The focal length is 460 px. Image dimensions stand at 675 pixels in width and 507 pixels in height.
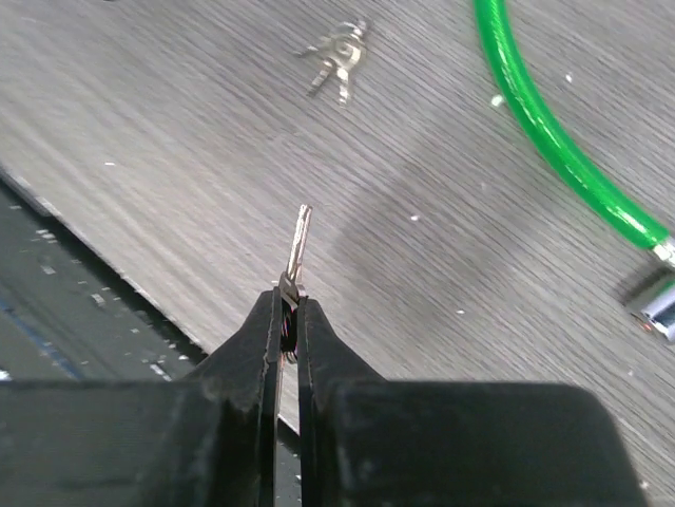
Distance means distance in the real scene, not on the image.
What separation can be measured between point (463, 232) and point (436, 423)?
0.19 m

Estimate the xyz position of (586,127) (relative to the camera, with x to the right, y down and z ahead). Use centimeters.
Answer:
(10.6, -5.4, 20.4)

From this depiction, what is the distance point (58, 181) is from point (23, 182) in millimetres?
26

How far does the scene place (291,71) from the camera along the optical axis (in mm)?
223

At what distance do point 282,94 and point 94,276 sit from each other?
0.498 feet

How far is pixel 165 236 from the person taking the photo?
0.25 metres

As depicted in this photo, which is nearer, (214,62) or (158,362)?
(214,62)

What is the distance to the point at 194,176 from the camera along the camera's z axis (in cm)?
23.9

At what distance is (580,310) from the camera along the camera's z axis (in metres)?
0.21

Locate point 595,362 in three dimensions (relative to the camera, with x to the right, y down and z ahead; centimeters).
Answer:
(11.6, 4.9, 21.5)

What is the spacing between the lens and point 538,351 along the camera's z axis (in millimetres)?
219

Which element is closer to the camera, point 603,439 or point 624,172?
point 603,439

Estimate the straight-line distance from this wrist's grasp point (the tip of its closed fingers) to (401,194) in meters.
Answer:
0.10

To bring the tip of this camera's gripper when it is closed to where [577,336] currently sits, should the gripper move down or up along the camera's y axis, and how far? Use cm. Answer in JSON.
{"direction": "down", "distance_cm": 2.0}

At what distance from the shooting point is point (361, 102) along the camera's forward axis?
8.63 inches

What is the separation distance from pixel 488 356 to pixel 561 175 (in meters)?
0.09

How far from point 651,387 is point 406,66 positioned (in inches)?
7.12

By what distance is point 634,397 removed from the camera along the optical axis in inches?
8.43

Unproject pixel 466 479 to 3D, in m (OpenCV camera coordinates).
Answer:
(0.009, 0.015, 0.031)

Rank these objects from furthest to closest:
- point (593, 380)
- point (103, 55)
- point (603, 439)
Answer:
point (103, 55) > point (593, 380) > point (603, 439)

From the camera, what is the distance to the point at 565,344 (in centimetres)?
21.6

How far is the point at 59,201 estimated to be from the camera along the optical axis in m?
0.26

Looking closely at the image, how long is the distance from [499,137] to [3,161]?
280 millimetres

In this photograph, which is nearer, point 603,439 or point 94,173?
point 603,439

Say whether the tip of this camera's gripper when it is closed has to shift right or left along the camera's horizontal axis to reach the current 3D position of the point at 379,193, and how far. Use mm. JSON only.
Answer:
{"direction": "right", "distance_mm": 35}

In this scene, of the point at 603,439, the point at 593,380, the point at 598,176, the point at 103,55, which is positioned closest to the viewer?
the point at 603,439

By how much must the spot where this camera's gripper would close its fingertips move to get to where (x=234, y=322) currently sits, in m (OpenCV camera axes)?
(-0.041, 0.020, 0.097)
